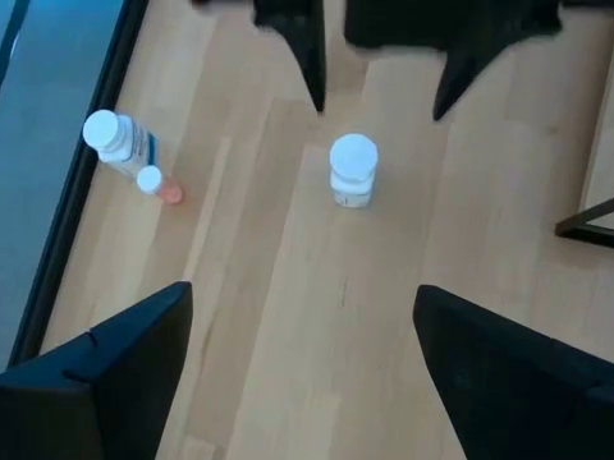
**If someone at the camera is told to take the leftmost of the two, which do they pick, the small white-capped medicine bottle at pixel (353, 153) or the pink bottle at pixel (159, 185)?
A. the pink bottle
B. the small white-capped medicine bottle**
A

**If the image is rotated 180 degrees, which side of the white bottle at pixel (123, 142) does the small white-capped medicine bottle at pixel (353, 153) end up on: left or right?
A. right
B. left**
B

